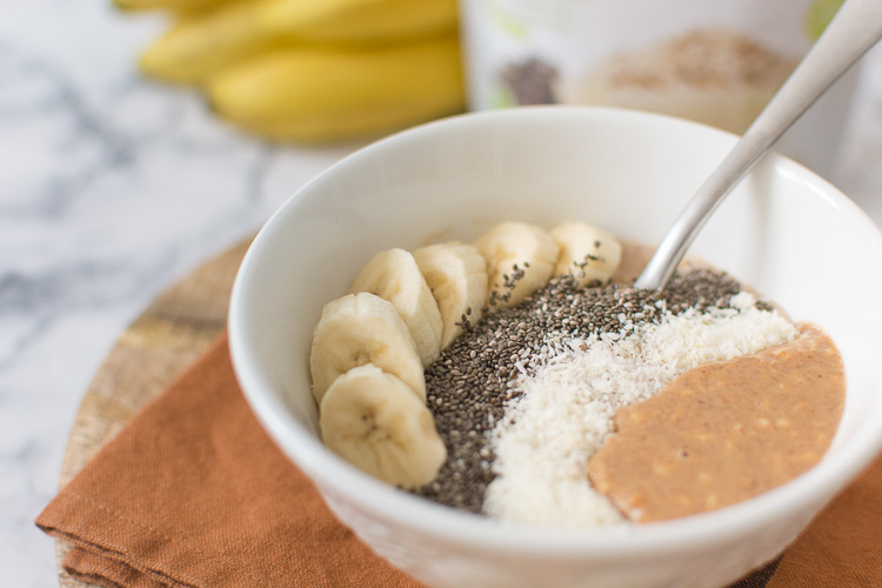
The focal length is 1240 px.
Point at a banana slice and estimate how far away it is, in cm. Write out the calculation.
Position in the image: (381, 427)
Opposite edges: (332, 385), (436, 474)
Apparent size = √((436 - 332)² + (474 - 385)²) = 137 px
True size ≈ 3.0 cm
Depth = focal length · true size / apparent size = 1240 · 3.0 / 137 = 27.2 cm
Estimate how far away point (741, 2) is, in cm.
34.5
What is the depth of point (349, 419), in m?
0.274
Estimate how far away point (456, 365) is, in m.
0.293
